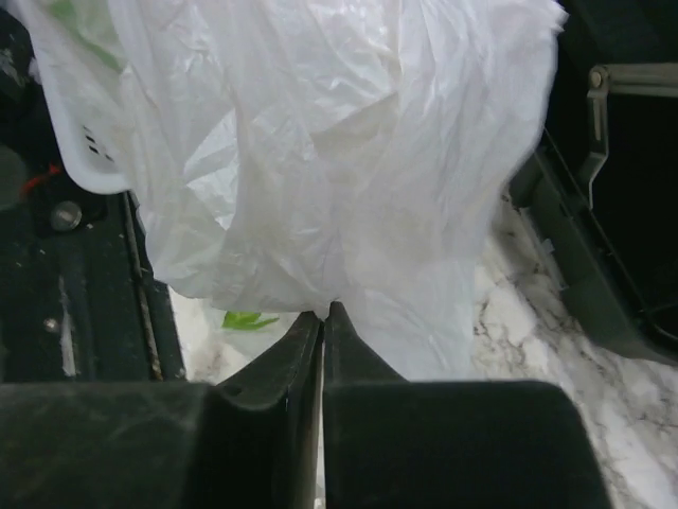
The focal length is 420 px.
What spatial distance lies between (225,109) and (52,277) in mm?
344

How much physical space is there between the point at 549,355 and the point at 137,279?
0.345 meters

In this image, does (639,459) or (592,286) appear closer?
(592,286)

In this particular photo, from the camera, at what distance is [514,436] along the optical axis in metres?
0.031

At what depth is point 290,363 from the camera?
9.0 cm

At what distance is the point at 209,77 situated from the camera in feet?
0.400

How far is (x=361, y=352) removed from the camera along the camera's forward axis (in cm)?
9.6

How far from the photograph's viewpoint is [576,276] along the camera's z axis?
272mm

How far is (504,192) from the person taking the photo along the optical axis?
347 millimetres

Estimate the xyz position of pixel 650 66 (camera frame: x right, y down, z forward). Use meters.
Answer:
(0.135, -0.083, 0.180)

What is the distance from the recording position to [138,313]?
35.8cm

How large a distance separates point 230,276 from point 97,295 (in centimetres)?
29.4

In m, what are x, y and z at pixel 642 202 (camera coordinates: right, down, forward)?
(0.190, -0.035, 0.260)

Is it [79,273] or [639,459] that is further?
[79,273]

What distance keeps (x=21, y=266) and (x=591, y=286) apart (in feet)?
1.526

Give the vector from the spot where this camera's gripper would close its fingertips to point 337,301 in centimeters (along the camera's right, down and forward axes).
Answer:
(0.5, -0.5, -0.9)

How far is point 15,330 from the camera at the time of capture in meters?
0.361

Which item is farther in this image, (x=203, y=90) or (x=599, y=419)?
(x=599, y=419)

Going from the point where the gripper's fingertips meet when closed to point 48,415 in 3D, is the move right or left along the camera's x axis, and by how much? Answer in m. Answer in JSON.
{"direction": "left", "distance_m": 0.017}

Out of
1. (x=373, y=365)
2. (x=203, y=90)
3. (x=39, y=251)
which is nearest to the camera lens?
(x=373, y=365)

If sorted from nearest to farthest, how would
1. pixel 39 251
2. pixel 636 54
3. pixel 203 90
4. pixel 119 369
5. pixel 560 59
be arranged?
pixel 203 90 < pixel 636 54 < pixel 560 59 < pixel 119 369 < pixel 39 251

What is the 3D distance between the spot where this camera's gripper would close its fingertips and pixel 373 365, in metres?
0.062

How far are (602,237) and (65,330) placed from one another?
410mm

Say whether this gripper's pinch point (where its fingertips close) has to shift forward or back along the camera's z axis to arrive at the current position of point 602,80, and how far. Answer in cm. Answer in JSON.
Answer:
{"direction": "forward", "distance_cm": 6.0}

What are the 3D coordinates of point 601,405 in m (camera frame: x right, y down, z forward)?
(0.184, 0.106, 0.292)

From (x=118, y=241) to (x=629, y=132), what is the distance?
1.303 feet

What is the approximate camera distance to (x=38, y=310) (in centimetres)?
36.4
